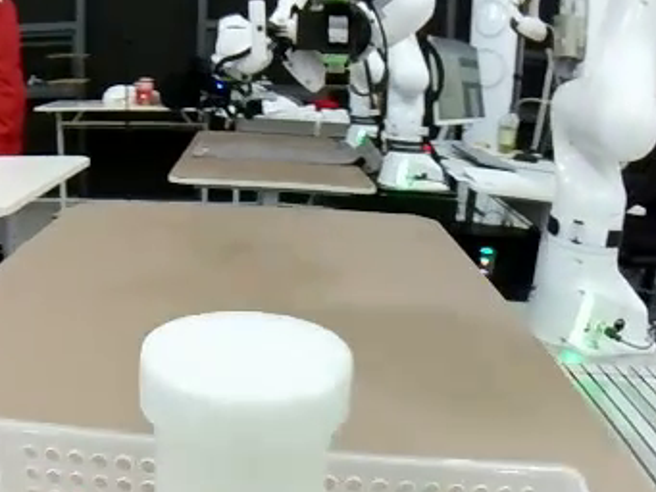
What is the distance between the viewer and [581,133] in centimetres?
93.5

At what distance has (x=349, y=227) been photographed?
1037 millimetres

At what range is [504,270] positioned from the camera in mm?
2840

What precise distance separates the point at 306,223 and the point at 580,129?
0.42 m

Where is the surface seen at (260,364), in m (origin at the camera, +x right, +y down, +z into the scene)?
(-0.015, 0.026, 0.151)

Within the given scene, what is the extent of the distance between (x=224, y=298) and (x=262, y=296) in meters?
0.04

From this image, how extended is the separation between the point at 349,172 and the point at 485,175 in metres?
0.44

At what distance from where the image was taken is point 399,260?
890 millimetres

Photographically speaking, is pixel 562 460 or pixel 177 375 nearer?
pixel 177 375

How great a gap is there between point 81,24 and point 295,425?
15.650ft

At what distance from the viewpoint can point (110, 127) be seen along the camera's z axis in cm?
458.4

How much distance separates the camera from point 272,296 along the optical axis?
2.338ft

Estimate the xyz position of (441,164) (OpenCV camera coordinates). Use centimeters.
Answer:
(36.3, -26.3, 219.8)

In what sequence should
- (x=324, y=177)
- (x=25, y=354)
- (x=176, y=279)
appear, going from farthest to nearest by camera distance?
(x=324, y=177)
(x=176, y=279)
(x=25, y=354)

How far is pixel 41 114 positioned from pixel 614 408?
420.4cm

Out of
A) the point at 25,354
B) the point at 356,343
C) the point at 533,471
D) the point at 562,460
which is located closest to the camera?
the point at 533,471

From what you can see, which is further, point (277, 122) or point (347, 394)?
point (277, 122)

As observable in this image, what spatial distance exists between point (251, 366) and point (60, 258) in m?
0.71

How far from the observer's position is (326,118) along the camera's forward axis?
4.19 m

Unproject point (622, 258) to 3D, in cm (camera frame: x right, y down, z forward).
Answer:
(110.5, 1.9, 246.0)

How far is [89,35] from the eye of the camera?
4408mm

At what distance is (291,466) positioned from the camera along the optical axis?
0.14 meters

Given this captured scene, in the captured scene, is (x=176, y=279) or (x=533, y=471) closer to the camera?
(x=533, y=471)
